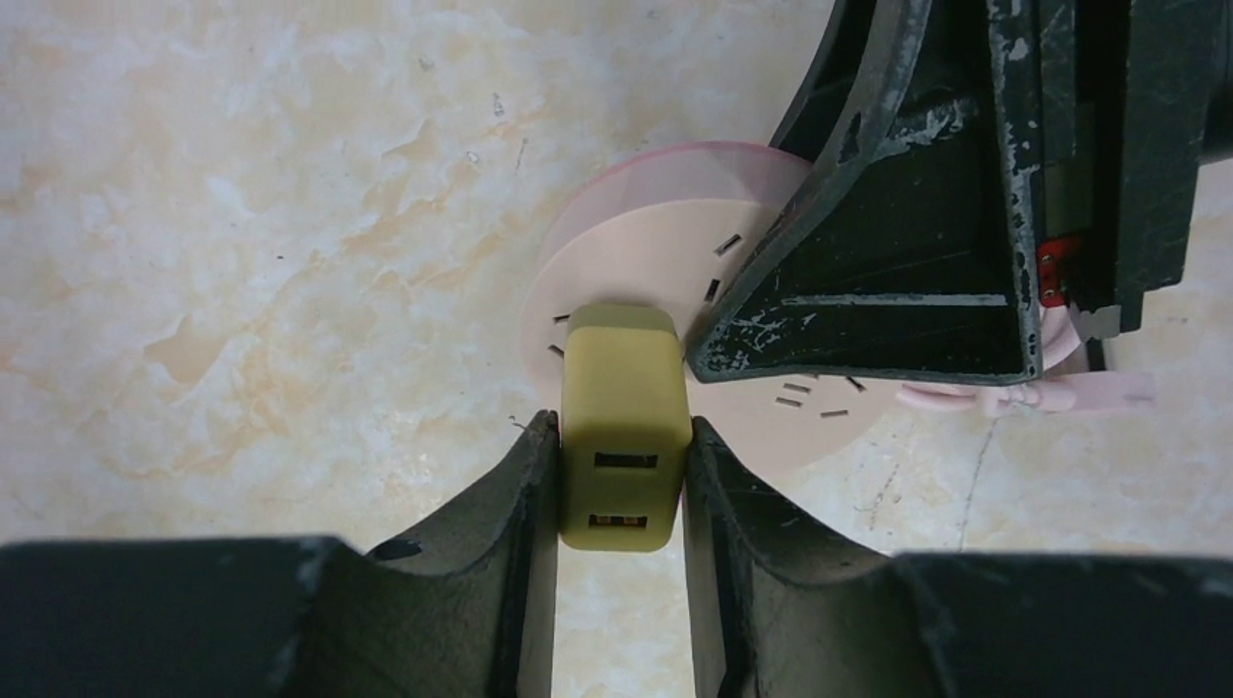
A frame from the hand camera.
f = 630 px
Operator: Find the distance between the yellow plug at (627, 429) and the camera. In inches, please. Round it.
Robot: Approximately 5 in.
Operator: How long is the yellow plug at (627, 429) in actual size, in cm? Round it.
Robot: Approximately 5 cm.
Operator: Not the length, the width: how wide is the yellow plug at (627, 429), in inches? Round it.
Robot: Approximately 1 in.
